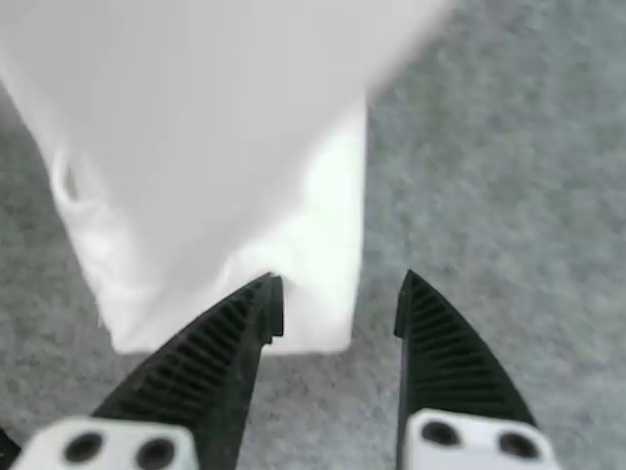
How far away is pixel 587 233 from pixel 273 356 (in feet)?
0.341

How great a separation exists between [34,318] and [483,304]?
147 millimetres

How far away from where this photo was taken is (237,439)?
0.321 feet

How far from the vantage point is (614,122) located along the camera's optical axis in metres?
0.114

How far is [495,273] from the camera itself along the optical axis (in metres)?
0.136

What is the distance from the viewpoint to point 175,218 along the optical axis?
0.427 ft

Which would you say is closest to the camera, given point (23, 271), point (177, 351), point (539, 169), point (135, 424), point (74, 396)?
point (135, 424)

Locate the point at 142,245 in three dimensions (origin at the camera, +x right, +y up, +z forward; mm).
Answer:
(-52, -3, 135)

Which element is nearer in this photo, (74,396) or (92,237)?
(92,237)

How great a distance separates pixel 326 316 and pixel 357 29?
8.5 centimetres

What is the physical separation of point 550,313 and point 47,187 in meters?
0.156

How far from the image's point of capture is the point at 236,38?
0.348ft

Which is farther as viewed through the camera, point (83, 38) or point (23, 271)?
point (23, 271)

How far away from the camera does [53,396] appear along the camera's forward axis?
0.551 ft

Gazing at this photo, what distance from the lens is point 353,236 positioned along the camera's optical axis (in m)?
0.131

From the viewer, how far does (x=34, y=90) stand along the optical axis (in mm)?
114

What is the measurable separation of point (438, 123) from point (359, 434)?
11.9cm

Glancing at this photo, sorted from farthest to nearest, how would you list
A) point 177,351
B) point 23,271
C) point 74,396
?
point 74,396 → point 23,271 → point 177,351

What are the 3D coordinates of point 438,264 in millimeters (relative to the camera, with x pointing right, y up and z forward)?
(38, -9, 135)

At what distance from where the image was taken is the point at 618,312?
14.1 centimetres

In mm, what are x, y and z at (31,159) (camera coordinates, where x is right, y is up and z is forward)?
(-78, 21, 123)

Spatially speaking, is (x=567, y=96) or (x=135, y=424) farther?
(x=567, y=96)

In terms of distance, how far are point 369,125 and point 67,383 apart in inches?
5.61
